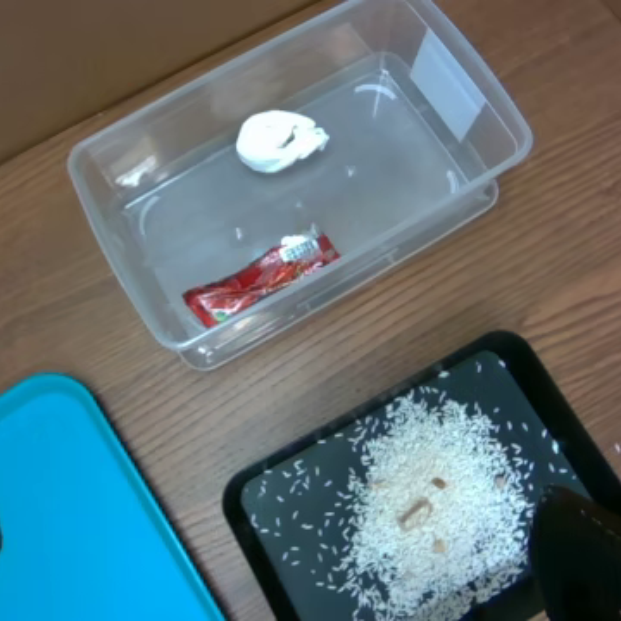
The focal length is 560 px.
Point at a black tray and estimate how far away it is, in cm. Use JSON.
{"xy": [520, 394], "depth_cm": 46.6}
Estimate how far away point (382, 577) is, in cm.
43.9
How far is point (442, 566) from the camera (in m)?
0.437
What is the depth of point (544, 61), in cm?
54.6
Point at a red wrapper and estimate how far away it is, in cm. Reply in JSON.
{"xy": [306, 250], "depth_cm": 49.2}
